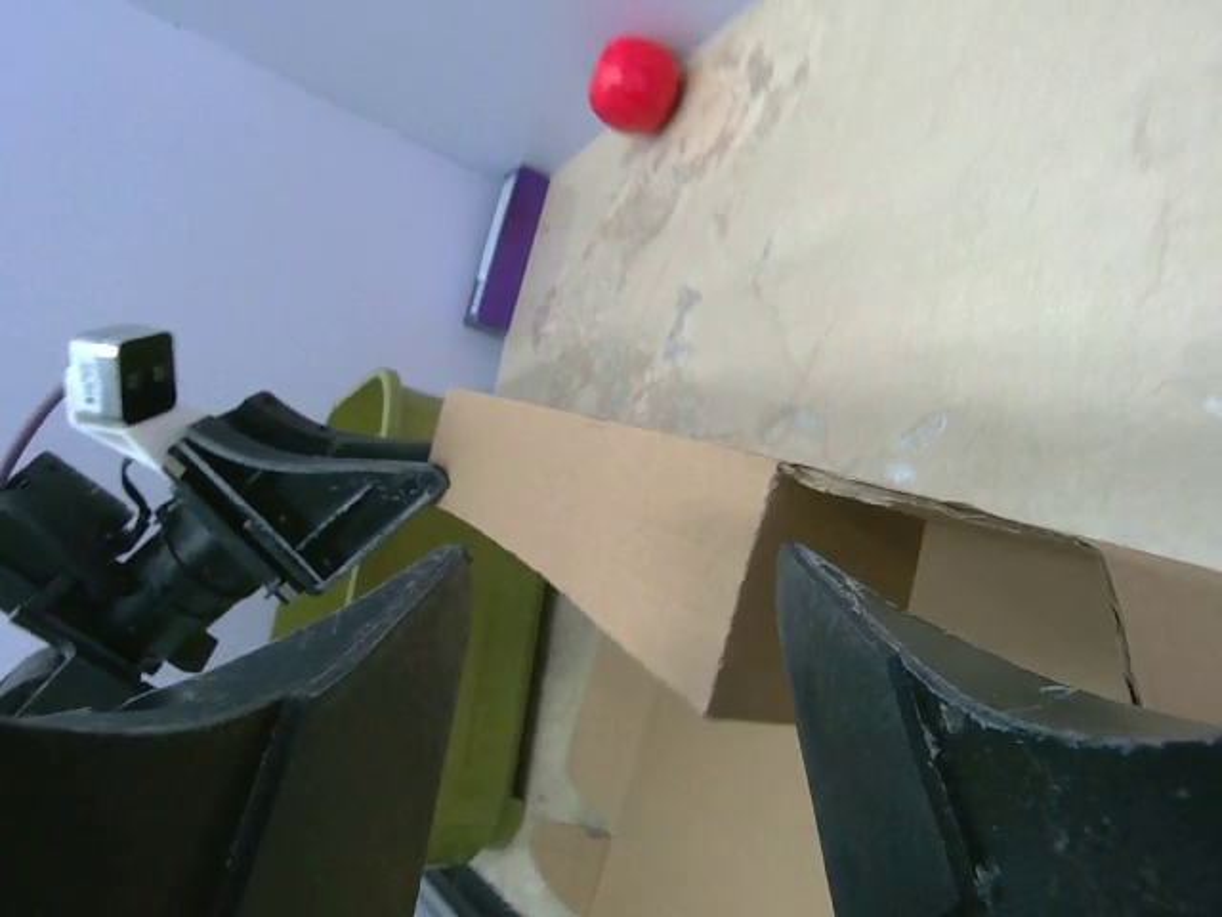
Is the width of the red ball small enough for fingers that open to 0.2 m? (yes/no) yes
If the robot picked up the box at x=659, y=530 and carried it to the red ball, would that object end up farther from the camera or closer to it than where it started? farther
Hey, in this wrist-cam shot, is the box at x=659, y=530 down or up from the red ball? down
